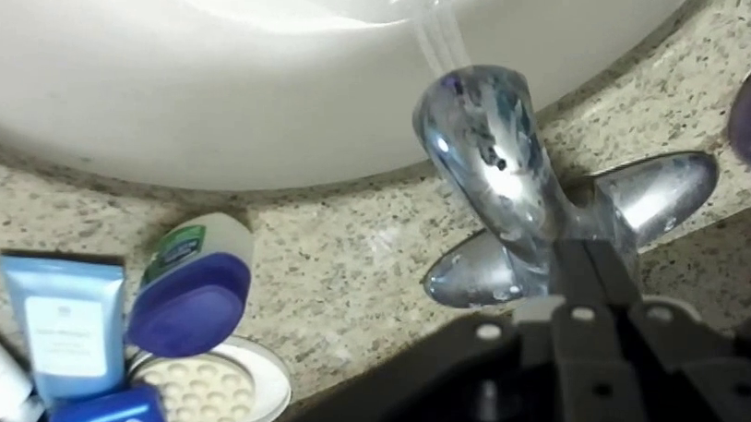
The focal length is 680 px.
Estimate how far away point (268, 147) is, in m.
0.325
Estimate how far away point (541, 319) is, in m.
0.136
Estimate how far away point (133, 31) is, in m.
0.310
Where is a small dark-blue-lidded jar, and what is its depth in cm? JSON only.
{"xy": [191, 283], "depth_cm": 27.5}
